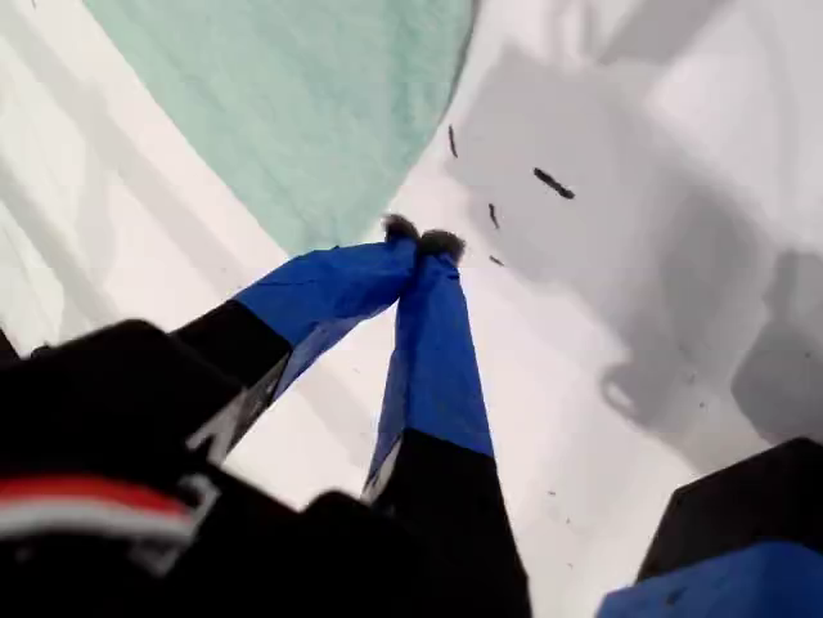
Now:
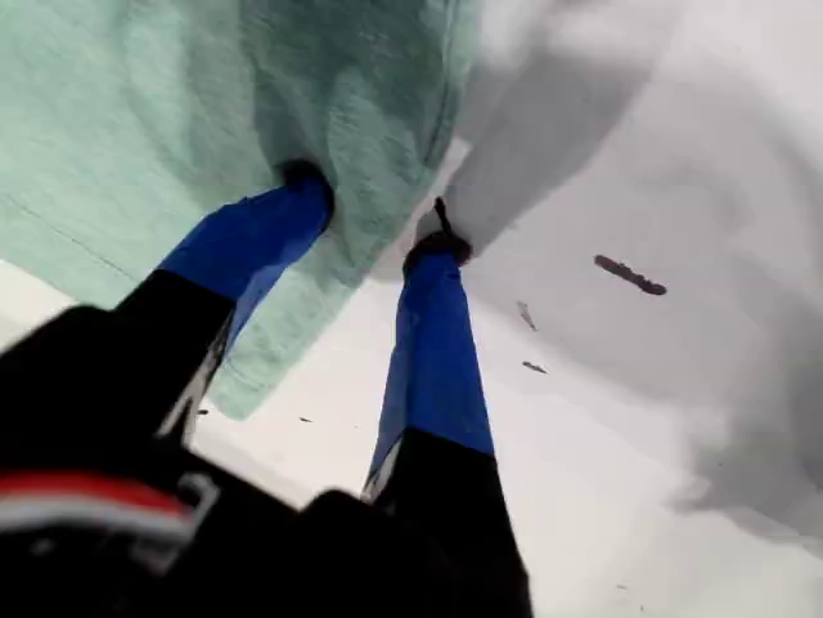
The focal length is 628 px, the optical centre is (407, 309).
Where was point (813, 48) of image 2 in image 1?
out of view
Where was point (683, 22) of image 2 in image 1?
out of view
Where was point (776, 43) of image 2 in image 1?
out of view
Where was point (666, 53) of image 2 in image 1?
out of view
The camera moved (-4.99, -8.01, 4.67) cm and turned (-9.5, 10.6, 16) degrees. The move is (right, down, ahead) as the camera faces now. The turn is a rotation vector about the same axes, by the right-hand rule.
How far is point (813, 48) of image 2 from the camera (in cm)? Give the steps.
Same point in image 1: out of view, so can't triangulate
Depth ≈ 10.1 cm
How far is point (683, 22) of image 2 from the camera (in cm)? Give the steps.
Same point in image 1: out of view, so can't triangulate
Depth ≈ 10.4 cm
